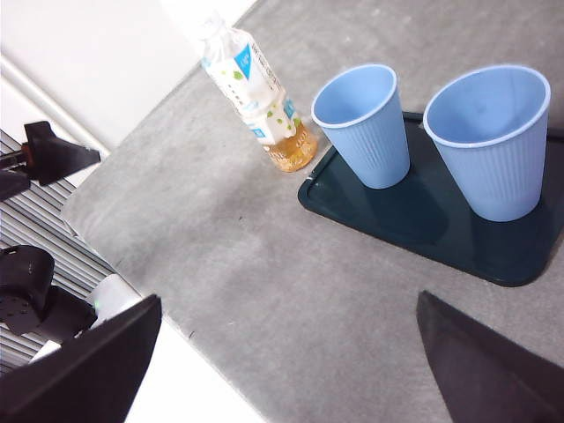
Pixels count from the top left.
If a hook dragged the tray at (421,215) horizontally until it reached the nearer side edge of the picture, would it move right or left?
Right
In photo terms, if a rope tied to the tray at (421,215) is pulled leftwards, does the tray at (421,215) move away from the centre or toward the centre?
Toward the centre
